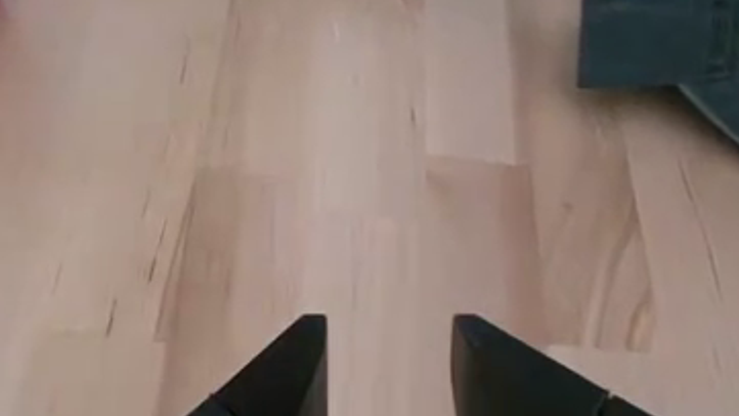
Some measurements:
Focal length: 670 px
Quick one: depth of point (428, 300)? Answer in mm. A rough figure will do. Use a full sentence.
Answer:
Point (428, 300) lies at roughly 253 mm from the camera.
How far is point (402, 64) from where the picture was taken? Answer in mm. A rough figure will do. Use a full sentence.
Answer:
Seen from the camera, point (402, 64) lies at a depth of 309 mm.
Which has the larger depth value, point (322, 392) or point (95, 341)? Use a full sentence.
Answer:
Between point (95, 341) and point (322, 392), the one that lies farther from the camera is point (95, 341).
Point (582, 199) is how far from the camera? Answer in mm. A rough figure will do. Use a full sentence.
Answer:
The camera sees point (582, 199) at a depth of 288 mm.
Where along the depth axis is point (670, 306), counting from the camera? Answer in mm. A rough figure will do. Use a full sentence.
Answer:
The range from the camera to point (670, 306) is 269 mm.
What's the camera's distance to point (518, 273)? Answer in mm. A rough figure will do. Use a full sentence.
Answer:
The distance from the camera to point (518, 273) is 265 mm.
